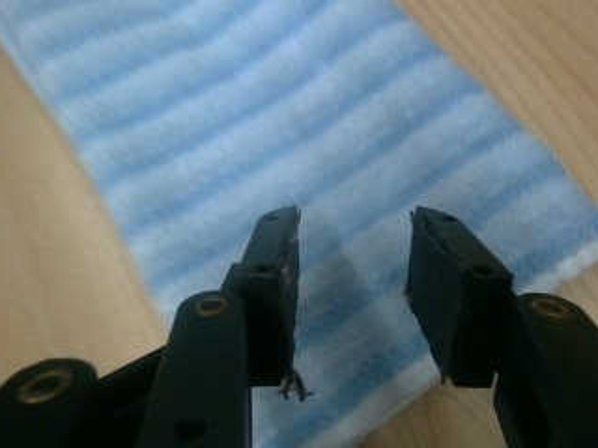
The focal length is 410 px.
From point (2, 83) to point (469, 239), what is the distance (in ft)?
0.64

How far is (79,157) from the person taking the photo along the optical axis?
0.540 ft

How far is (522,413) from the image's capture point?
66 millimetres

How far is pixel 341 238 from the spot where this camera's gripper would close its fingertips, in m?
0.03

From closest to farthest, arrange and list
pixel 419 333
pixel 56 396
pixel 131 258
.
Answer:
1. pixel 56 396
2. pixel 419 333
3. pixel 131 258

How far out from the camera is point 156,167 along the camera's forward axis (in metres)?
0.16

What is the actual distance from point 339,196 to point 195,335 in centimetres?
9.7

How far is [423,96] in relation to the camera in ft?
0.52

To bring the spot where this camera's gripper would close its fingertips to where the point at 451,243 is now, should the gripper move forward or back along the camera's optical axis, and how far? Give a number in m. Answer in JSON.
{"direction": "back", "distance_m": 0.029}

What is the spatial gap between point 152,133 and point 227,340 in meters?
0.12

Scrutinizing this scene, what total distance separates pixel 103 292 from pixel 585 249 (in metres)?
0.17

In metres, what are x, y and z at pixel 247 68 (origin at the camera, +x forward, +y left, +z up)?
(0.170, 0.021, 0.065)

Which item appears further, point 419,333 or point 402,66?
point 402,66

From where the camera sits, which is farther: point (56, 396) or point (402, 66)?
point (402, 66)

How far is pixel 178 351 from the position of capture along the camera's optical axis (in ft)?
0.20

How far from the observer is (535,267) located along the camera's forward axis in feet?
0.46

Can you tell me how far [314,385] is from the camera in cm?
13.1

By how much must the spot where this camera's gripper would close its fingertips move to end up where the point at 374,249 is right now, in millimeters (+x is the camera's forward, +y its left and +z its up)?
(32, -14, -3)

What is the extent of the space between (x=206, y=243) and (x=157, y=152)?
0.143 ft

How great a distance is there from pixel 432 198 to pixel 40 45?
0.18 metres

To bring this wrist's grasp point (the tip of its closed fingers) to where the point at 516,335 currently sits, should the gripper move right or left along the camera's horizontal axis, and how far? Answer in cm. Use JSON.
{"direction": "right", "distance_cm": 2.4}

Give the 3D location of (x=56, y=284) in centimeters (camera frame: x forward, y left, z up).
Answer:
(15.1, 8.8, -2.2)

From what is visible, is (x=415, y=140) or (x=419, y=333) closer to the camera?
(x=419, y=333)

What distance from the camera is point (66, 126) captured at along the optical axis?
168 mm

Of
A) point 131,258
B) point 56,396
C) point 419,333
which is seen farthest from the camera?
point 131,258

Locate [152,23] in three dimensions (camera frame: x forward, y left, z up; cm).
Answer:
(17.8, 6.4, 8.7)

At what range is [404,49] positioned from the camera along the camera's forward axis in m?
0.16
